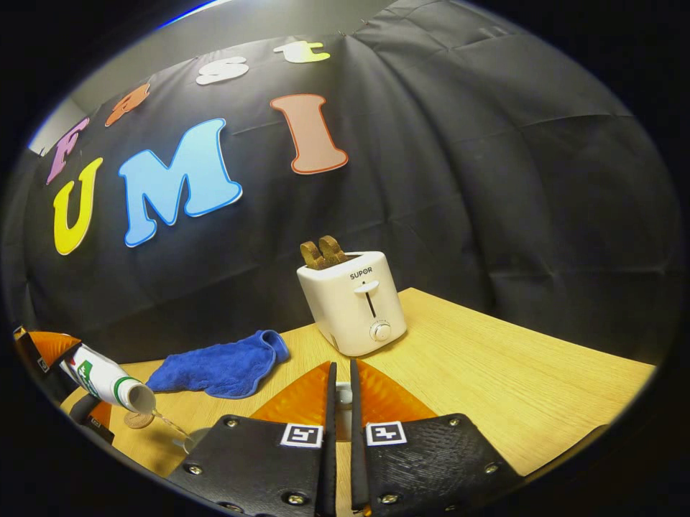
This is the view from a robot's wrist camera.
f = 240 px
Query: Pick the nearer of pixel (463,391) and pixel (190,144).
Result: pixel (463,391)
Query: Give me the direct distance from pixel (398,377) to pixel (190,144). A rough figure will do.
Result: 0.72 meters
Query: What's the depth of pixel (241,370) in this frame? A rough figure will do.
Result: 0.32 meters
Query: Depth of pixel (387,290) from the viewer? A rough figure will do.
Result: 0.32 meters
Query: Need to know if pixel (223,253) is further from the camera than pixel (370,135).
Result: no
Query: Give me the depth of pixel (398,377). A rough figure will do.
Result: 0.24 meters
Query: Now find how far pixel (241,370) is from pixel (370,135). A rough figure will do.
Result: 0.75 meters
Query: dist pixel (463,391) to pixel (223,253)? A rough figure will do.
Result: 0.52 meters
